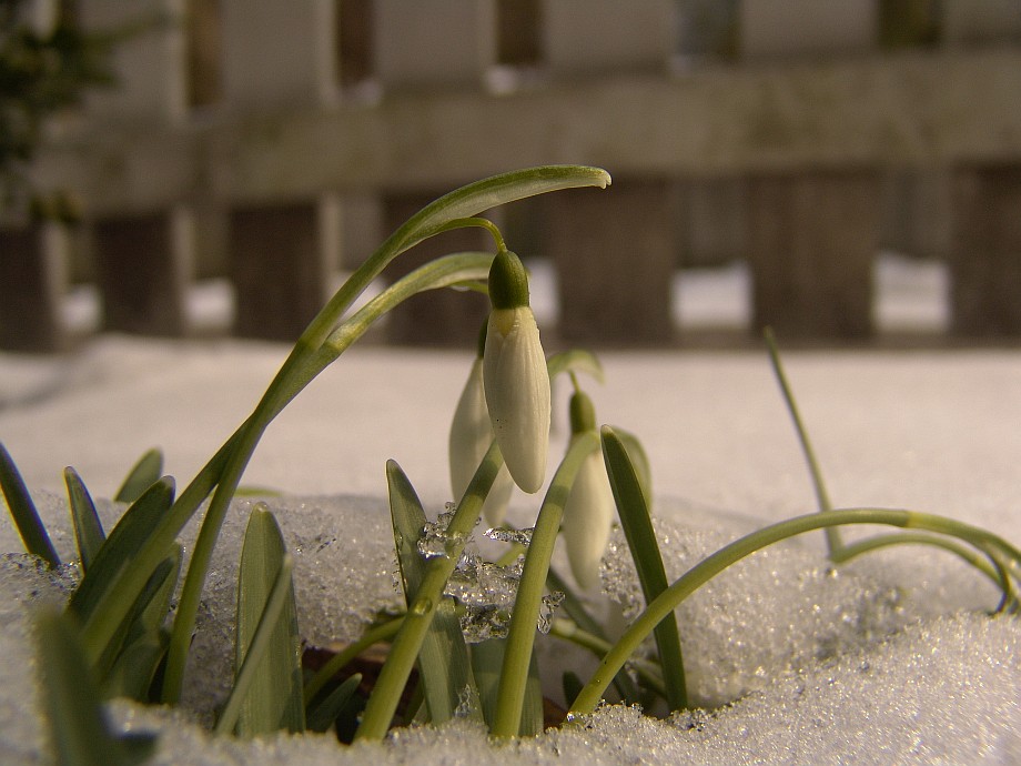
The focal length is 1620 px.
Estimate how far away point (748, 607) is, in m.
0.202
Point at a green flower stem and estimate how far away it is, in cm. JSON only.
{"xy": [285, 387], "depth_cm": 16.2}
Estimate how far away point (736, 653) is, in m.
0.198
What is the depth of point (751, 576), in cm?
20.6
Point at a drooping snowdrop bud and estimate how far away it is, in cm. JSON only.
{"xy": [516, 374], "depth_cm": 16.1}
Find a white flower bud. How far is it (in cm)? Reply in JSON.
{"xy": [587, 503], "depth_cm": 18.5}
